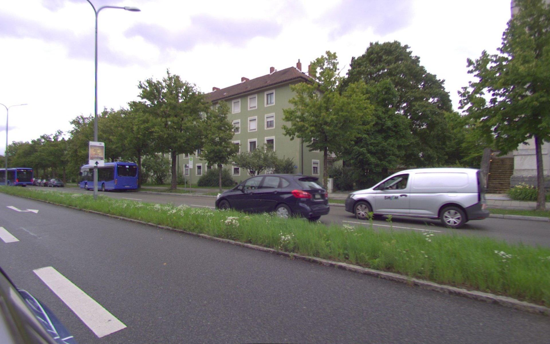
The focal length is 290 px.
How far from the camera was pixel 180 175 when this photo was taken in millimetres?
45827

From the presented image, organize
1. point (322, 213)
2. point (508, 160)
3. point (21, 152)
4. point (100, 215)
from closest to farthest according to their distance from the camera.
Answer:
point (322, 213)
point (100, 215)
point (508, 160)
point (21, 152)

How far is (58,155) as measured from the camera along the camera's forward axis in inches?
2215

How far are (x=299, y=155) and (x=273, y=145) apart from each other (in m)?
4.05

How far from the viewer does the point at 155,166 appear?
152ft

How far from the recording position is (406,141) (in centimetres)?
2257

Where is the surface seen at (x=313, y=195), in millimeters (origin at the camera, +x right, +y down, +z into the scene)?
(1163, 660, 7795)

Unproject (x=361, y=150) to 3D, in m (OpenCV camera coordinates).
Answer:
(6.53, -1.45, 20.50)

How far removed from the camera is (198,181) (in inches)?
1829

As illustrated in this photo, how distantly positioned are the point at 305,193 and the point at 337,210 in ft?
3.32

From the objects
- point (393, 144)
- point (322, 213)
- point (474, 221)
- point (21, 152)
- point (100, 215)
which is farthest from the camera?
point (21, 152)

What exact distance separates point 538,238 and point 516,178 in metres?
1.63

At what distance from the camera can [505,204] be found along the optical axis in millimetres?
7641

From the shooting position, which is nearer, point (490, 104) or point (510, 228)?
point (510, 228)

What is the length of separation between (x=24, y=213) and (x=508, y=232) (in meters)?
17.5

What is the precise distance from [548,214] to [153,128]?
28145mm

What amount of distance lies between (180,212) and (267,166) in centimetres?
2238

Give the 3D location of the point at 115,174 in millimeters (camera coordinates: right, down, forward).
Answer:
(-16871, 344, 31098)

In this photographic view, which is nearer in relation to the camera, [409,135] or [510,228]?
[510,228]

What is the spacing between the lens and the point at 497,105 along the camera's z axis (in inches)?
532

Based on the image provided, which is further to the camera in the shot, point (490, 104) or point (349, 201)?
point (490, 104)

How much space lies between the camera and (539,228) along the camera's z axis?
28.5 feet

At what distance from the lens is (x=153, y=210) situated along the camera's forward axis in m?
8.95
